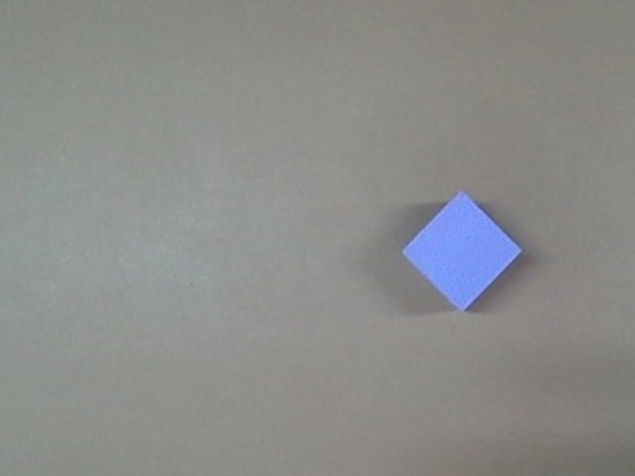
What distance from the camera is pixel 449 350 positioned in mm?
593

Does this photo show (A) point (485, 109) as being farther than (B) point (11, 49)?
No

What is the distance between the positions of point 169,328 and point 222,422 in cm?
8.4

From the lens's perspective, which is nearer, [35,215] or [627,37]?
[627,37]

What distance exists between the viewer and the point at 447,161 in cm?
60.3

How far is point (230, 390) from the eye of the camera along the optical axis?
61.2 cm

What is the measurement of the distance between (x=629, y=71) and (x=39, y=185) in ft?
1.526

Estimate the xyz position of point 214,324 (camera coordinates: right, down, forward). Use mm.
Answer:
(-79, 68, 617)

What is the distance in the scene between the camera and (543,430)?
0.580 meters

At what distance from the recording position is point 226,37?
2.067 ft

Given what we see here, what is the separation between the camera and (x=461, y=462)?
58.6 centimetres

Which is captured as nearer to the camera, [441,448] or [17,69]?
[441,448]

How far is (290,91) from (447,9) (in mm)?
136

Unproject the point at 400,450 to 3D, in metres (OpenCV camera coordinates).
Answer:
(0.065, 0.166, 0.592)

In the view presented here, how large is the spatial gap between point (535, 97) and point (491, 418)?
0.824ft

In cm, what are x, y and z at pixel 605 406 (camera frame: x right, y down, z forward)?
(22.4, 13.1, 57.5)

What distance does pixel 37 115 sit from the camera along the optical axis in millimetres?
644

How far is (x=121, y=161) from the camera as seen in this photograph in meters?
0.633

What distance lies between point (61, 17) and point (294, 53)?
18.1 centimetres

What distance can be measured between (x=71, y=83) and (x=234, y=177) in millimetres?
145

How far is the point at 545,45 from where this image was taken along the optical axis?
1.969 feet
